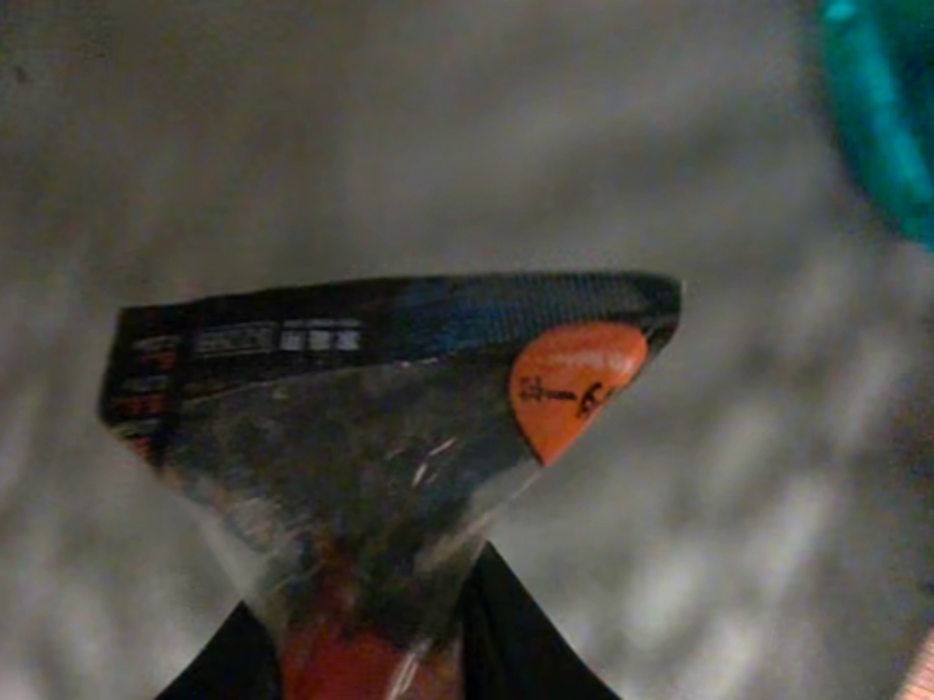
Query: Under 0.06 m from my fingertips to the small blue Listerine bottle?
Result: no
